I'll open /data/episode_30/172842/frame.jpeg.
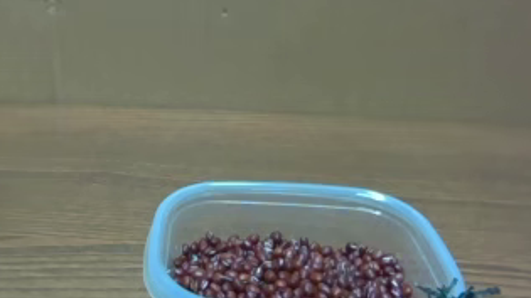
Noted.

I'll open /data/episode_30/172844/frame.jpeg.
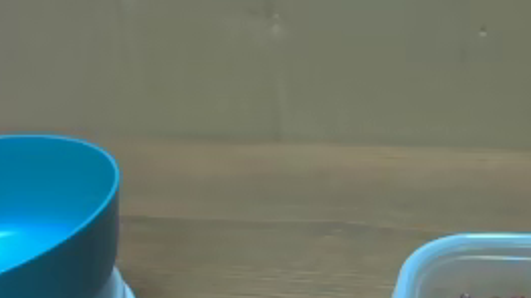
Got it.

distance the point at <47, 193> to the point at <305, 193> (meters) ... 0.204
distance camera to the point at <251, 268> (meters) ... 0.460
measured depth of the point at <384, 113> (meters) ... 0.620
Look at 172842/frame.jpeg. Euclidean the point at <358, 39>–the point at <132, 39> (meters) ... 0.244
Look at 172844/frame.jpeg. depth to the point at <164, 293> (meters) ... 0.445
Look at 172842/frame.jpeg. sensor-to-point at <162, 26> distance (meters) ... 0.584
